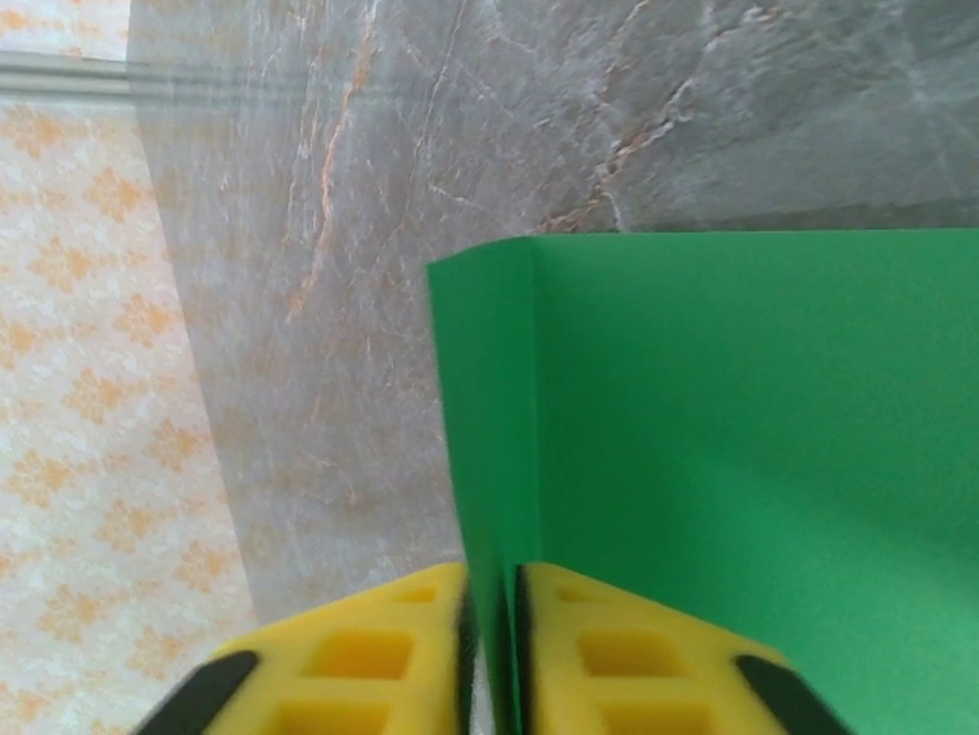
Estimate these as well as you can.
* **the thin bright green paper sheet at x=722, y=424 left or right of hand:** Right
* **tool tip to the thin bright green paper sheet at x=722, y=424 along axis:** 0.8 in
